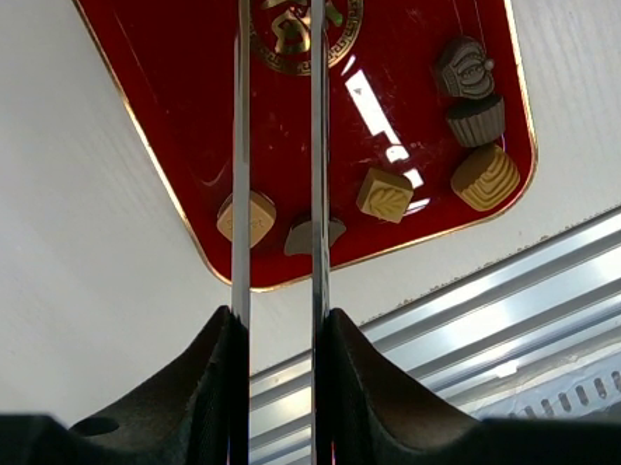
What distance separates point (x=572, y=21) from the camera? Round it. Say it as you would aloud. twenty-five centimetres
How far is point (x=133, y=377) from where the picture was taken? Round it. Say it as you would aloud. thirty-three centimetres
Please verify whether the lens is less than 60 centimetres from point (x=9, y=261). yes
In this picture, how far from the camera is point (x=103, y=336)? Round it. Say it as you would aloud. thirty-two centimetres
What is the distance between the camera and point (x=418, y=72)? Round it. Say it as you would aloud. twenty-six centimetres
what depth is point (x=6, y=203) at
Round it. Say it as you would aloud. twenty-eight centimetres
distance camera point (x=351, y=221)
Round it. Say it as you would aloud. twenty-eight centimetres
